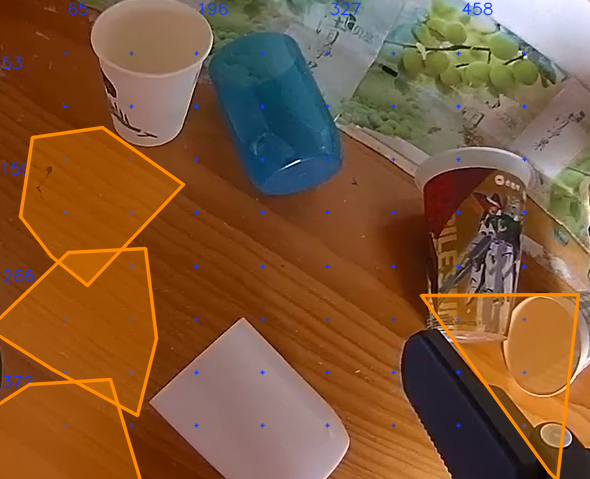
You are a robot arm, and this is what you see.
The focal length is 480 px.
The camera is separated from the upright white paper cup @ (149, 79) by 24.6cm.
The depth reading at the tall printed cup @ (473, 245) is 28.5cm.
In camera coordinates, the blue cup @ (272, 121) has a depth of 29.6cm.
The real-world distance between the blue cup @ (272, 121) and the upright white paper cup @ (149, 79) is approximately 8.4cm.
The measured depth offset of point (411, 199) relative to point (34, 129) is 6.7cm.
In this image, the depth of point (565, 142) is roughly 38.9cm.
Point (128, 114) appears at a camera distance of 28.2cm.
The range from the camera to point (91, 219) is 28.6cm.
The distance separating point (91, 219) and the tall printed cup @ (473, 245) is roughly 23.9cm.
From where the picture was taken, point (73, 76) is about 32.6cm away.
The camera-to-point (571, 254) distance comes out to 39.9cm.
